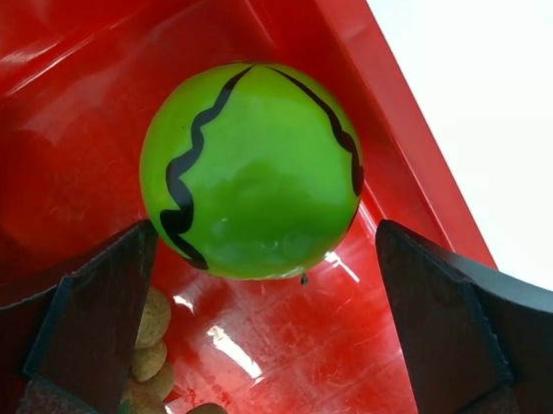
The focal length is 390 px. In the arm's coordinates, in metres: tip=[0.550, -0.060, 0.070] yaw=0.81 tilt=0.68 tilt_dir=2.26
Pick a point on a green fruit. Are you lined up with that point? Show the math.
Green fruit: at (251, 169)
Going straight down, the gripper lands at: (264, 229)
Error right in the image ≈ -0.005 m
Error up in the image ≈ 0.028 m
Image right, in the arm's axes = (cos(yaw), sin(yaw)) = (cos(0.81), sin(0.81)) = (0.689, 0.724)
Image up, in the arm's axes = (-sin(yaw), cos(yaw)) = (-0.724, 0.689)
Move = error right × image right + error up × image up = -0.005 × (0.689, 0.724) + 0.028 × (-0.724, 0.689) = (-0.024, 0.016) m
Goal = tip + move = (0.550, -0.060) + (-0.024, 0.016) = (0.526, -0.044) m
Length of the move = √((-0.024)² + 0.016²) = 0.029 m
Lined up (within 0.02 m)? 0.029 ≥ 0.02, so no
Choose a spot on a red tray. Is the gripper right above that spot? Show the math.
Red tray: at (73, 32)
Going straight down, the gripper lands at: (264, 229)
Error right in the image ≈ -0.075 m
Error up in the image ≈ 0.078 m
Image right, in the arm's axes = (cos(yaw), sin(yaw)) = (cos(0.81), sin(0.81)) = (0.689, 0.724)
Image up, in the arm's axes = (-sin(yaw), cos(yaw)) = (-0.724, 0.689)
Move = error right × image right + error up × image up = -0.075 × (0.689, 0.724) + 0.078 × (-0.724, 0.689) = (-0.108, -0.001) m
Goal = tip + move = (0.550, -0.060) + (-0.108, -0.001) = (0.442, -0.061) m
Length of the move = √((-0.108)² + (-0.001)²) = 0.108 m
Lined up (within 0.02 m)? 0.108 ≥ 0.02, so no
